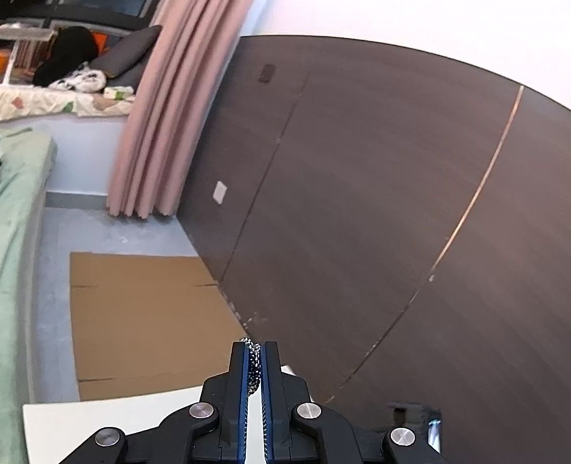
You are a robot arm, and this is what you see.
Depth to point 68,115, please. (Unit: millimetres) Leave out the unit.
1185
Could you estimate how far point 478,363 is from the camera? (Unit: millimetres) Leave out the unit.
554
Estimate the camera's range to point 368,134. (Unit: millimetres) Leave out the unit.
866
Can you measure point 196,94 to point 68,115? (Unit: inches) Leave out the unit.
27.0
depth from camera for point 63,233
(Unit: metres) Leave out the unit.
1.225
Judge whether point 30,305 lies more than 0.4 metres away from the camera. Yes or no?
yes
